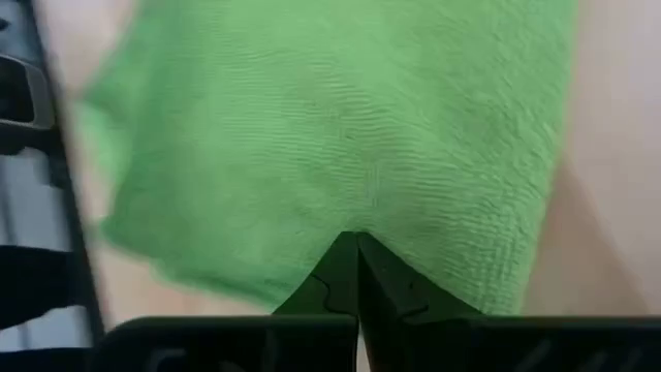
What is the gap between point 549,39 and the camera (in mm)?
97

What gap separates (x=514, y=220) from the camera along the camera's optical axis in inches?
3.78

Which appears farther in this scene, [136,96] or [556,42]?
[136,96]

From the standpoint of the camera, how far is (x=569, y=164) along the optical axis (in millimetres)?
94

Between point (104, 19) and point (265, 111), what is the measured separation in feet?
0.424

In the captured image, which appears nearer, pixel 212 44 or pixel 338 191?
pixel 338 191

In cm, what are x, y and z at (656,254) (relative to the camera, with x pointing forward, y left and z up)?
(8.5, -8.4, -1.7)

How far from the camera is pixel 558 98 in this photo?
95mm

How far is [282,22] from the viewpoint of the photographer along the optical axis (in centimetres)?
13.3

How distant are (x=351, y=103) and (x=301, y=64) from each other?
2.8 cm

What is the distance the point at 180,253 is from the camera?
14.7 centimetres

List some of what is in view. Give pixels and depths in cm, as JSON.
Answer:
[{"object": "green weave", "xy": [341, 134], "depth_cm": 11.8}]

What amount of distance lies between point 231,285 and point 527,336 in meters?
0.119

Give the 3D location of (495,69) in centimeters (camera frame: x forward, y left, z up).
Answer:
(10.0, -5.0, 3.6)

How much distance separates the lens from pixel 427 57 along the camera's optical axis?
0.359 ft

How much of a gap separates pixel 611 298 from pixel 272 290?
105 mm

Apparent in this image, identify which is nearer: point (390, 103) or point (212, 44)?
point (390, 103)

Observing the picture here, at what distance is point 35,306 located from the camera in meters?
0.182
